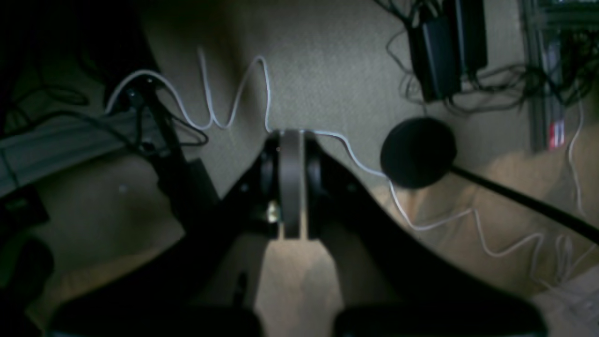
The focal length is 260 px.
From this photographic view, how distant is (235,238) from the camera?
6.4 cm

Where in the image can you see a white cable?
[235, 111]
